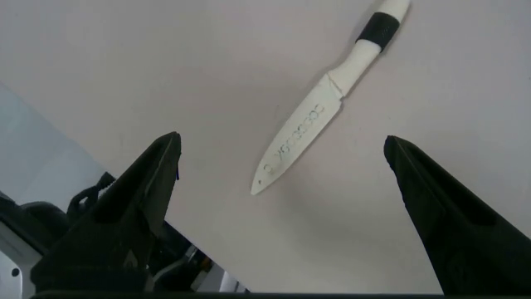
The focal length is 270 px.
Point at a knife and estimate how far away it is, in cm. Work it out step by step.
Position in the image: (318, 108)
Edge pixels: (316, 85), (340, 105)
Span in pixels = √((340 - 316)² + (105 - 85)²) = 31 px
Physical span ≈ 2.5 cm
Depth = focal length × physical span / span in pixels = 270 × 2.5 / 31 = 21.8 cm
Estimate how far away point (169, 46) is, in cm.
24.3
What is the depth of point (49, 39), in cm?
25.9
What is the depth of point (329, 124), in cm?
22.1
